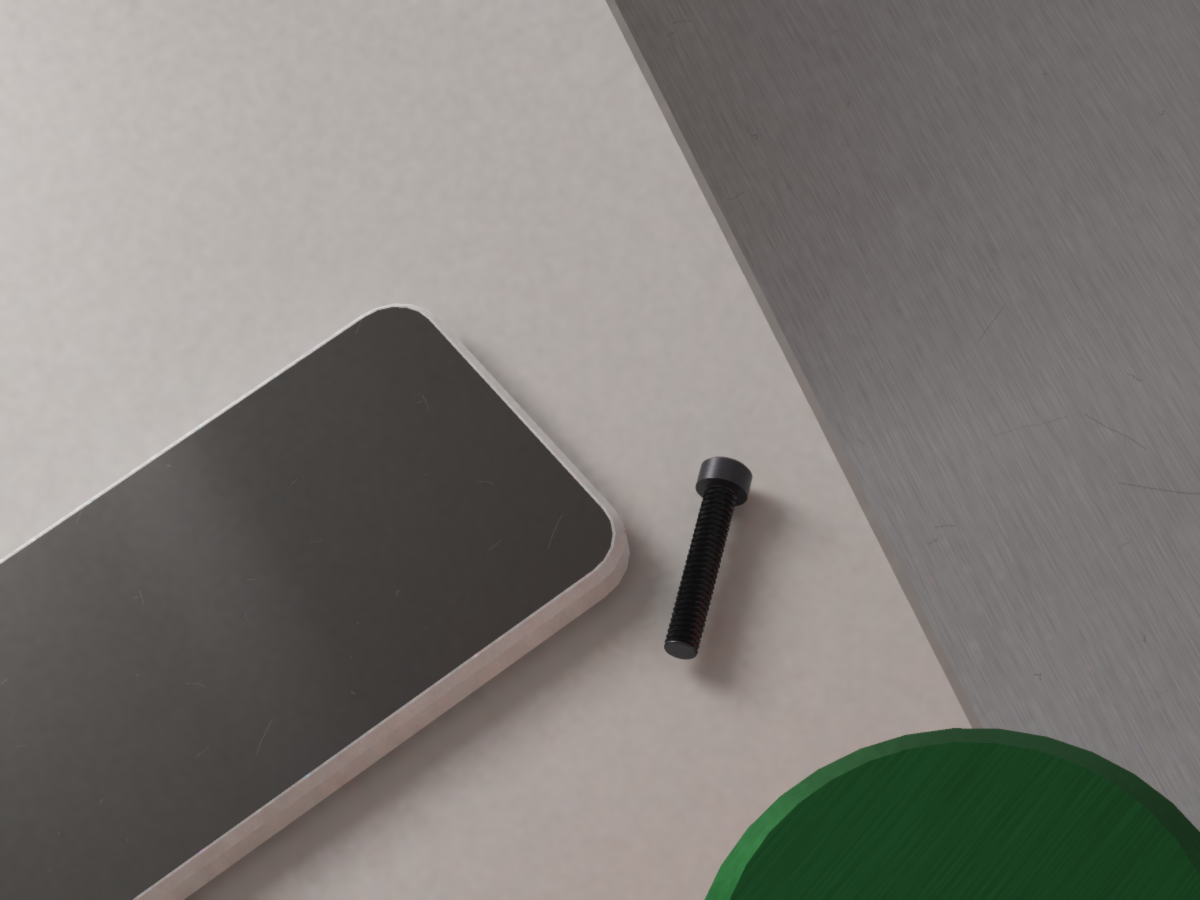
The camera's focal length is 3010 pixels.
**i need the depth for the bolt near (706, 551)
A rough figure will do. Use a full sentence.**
Measured from the camera, the bolt near (706, 551) is 51 cm away.

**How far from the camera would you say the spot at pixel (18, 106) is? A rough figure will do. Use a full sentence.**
The spot at pixel (18, 106) sits 61 cm from the camera.

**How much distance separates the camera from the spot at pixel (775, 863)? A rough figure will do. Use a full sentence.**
The image puts the spot at pixel (775, 863) at a depth of 35 cm.

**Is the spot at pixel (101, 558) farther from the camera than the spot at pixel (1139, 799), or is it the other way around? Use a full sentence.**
Given the spot at pixel (101, 558) and the spot at pixel (1139, 799), the farther one from the lens is the spot at pixel (101, 558).

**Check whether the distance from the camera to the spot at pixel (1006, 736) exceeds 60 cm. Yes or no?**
no

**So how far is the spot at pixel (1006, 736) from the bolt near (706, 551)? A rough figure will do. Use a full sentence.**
The straight-line distance between the spot at pixel (1006, 736) and the bolt near (706, 551) is 16 cm.

